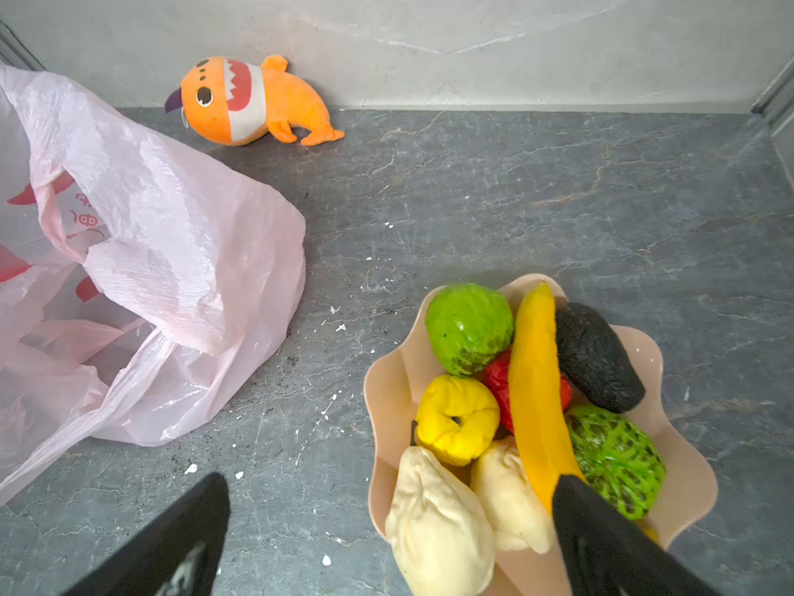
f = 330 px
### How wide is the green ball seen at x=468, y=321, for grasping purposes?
approximately 6.9 cm

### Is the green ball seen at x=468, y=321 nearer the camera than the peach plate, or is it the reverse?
the green ball

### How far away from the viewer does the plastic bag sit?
approximately 22.1 cm

